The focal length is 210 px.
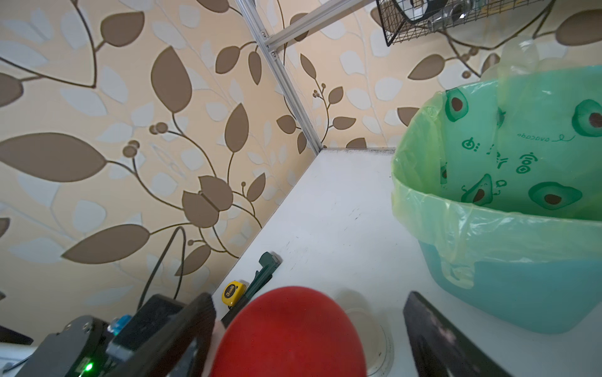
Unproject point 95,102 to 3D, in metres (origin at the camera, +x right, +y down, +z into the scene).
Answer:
(-0.475, -0.173, 0.475)

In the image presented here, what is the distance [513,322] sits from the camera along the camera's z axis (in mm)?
303

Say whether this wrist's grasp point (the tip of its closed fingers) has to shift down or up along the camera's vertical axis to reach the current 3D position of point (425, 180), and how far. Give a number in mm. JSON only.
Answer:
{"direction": "up", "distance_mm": 57}

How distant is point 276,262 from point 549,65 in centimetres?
60.1

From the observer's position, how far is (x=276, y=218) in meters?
0.74

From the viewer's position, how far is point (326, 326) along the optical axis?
9.2 cm

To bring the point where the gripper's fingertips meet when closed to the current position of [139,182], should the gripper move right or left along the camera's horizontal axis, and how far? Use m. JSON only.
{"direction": "left", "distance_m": 0.430}

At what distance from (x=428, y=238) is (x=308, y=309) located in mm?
178

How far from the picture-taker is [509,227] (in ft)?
0.56

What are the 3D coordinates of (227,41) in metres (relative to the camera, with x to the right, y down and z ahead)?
(-0.244, -0.416, 0.656)

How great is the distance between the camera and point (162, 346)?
69 mm

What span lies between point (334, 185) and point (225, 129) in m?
0.40

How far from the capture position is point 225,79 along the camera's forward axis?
26.16 inches

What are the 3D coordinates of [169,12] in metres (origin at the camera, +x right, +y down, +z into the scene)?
(-0.357, -0.417, 0.548)

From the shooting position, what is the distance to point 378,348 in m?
0.32

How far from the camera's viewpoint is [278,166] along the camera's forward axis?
84.2 cm

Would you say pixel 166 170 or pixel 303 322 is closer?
pixel 303 322

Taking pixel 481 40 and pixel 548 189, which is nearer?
pixel 548 189

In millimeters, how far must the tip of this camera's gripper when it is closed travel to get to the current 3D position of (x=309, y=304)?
4

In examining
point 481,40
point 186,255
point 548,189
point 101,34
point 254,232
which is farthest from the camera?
point 254,232

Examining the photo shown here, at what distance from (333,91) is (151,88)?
1.731 ft

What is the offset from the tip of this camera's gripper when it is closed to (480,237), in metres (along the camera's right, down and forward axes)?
(0.152, -0.008, 0.089)

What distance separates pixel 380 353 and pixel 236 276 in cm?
46.1

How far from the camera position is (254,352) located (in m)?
0.08

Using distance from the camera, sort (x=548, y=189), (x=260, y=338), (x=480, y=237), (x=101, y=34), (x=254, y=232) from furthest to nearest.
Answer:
(x=254, y=232), (x=101, y=34), (x=548, y=189), (x=480, y=237), (x=260, y=338)

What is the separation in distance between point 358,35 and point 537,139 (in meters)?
0.45

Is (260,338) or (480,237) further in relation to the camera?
(480,237)
